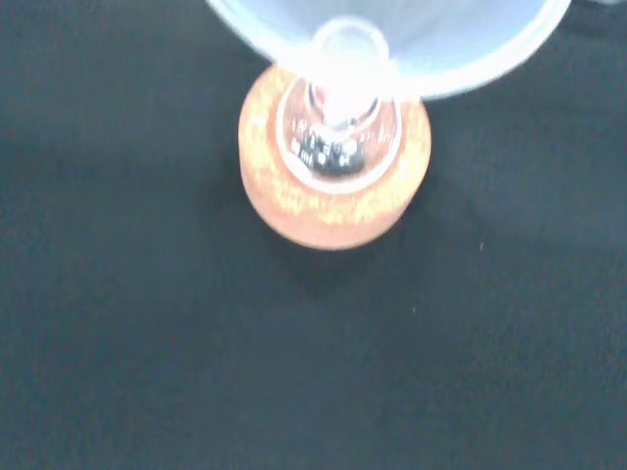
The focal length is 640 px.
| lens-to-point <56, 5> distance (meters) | 0.299 |
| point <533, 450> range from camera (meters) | 0.261 |
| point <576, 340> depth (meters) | 0.276 |
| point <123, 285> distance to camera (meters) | 0.265 |
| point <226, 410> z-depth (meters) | 0.255 |
